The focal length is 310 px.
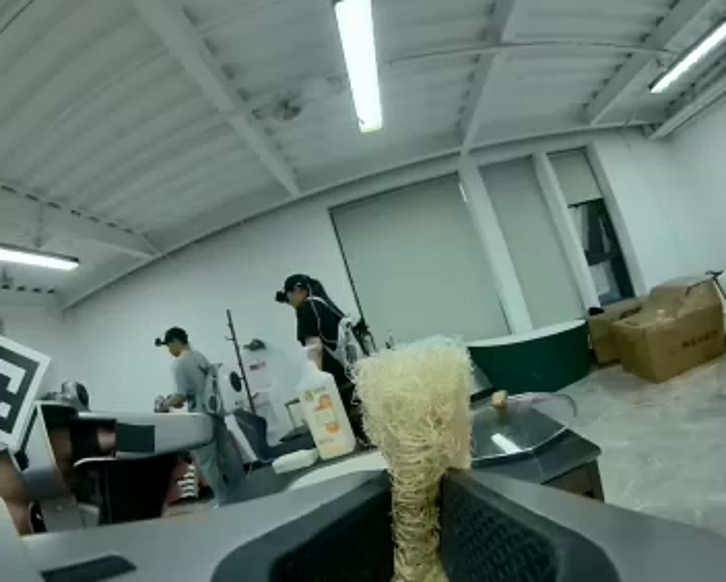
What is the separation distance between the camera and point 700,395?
1.200 meters

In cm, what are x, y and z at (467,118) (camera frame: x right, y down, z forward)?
(101.3, -181.3, 292.8)

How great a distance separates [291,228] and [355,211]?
75.8cm

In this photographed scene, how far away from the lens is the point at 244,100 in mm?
2156

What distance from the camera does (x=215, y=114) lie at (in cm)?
220.2

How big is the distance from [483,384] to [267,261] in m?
2.774

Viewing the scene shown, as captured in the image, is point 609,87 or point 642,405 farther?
point 609,87

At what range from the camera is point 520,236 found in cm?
338.0

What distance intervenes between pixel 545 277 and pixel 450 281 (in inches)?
45.47

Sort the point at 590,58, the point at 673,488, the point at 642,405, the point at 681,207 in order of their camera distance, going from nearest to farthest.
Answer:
the point at 673,488 < the point at 642,405 < the point at 590,58 < the point at 681,207

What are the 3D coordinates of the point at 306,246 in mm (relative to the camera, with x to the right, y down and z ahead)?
(-645, -502, 3584)

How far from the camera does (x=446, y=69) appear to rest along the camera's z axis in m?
2.313

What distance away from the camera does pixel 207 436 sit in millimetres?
222

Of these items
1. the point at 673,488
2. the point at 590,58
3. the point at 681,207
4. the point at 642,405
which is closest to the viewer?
the point at 673,488

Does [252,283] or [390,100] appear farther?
[252,283]

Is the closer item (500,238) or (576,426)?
(576,426)

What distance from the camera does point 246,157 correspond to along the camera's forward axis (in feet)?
9.364

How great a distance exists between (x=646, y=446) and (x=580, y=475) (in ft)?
4.835

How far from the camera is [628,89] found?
234.3 centimetres

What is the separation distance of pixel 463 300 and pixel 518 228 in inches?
44.36

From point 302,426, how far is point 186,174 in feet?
8.552

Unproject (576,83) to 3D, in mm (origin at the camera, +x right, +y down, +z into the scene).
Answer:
(2161, -2314, 2557)

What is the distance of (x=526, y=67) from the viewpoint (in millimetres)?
2322
